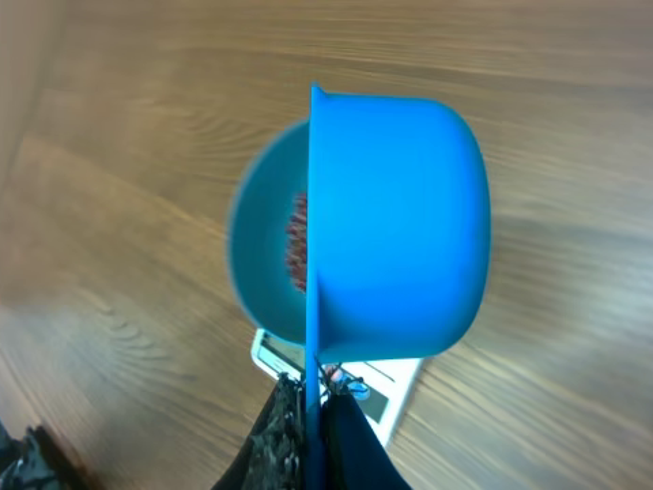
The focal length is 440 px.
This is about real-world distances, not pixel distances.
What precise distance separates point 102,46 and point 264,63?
0.393 m

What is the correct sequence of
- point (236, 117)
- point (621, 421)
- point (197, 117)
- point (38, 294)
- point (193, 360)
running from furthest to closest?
point (38, 294), point (197, 117), point (236, 117), point (193, 360), point (621, 421)

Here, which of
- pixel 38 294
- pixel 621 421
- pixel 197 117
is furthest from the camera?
pixel 38 294

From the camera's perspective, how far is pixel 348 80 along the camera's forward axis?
0.454m

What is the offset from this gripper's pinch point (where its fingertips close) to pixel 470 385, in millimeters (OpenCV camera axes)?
(110, 73, 241)

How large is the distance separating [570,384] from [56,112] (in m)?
0.871

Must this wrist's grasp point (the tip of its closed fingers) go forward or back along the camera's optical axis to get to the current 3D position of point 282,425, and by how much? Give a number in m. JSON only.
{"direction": "back", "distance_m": 0.025}

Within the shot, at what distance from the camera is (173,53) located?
625 mm

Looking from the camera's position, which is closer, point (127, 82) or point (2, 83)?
point (127, 82)

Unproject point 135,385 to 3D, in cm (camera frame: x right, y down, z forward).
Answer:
(-23.1, 17.0, 53.0)

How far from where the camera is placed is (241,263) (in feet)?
1.165

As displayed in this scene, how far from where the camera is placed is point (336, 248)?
9.2cm

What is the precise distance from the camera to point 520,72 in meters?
0.362

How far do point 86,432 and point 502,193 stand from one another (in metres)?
0.571

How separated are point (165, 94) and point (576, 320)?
0.570m

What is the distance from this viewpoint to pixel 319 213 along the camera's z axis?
0.092 m

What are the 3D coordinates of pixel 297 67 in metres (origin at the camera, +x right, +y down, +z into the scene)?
(-0.033, -0.200, 0.494)

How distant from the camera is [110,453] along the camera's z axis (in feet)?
1.745

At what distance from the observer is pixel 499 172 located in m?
0.356

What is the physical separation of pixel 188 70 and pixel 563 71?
0.466 m

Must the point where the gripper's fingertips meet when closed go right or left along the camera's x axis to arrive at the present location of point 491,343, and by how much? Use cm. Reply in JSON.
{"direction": "right", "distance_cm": 12.6}

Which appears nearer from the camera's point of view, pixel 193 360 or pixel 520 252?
pixel 520 252

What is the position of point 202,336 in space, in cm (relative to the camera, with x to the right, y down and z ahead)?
(-13.8, 10.2, 48.9)

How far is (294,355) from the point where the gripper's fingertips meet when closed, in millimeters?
317

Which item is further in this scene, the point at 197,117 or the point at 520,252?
the point at 197,117

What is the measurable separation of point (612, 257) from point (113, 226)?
589mm

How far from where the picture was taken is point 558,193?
33.0 cm
